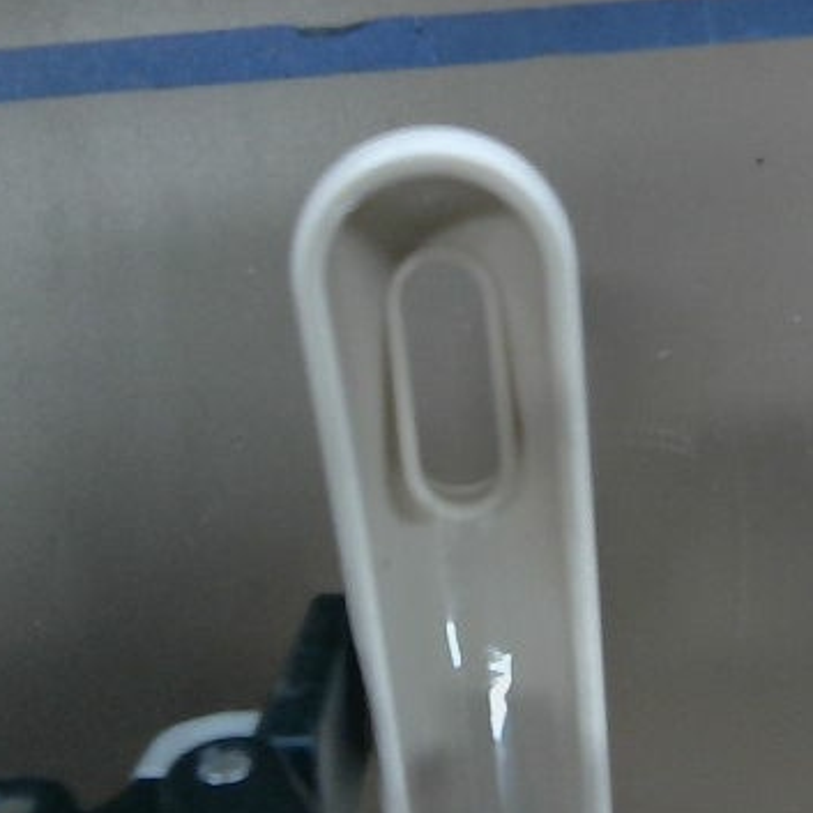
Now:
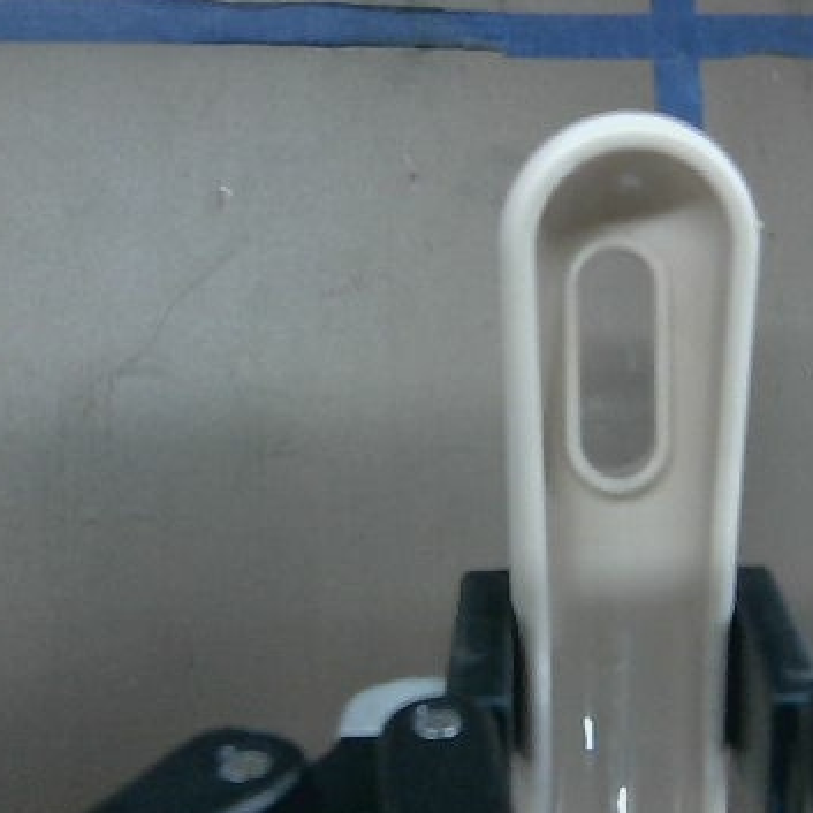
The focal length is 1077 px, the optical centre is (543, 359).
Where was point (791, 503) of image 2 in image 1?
out of view
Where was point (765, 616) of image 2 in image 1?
on the gripper
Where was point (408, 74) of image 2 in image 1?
out of view
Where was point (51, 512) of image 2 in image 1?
out of view
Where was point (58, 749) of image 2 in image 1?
out of view
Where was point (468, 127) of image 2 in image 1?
out of view
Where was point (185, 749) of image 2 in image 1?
on the gripper
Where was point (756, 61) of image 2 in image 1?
out of view
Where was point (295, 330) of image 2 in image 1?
out of view
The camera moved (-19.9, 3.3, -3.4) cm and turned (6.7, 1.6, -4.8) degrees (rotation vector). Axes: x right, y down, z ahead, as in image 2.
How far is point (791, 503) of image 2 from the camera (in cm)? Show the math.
Same point in image 1: out of view, so can't triangulate
Depth by eye ≈ 23.1 cm
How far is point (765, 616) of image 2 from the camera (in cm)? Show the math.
Same point in image 1: it moves with the camera, so can't triangulate
Depth by eye ≈ 13.8 cm
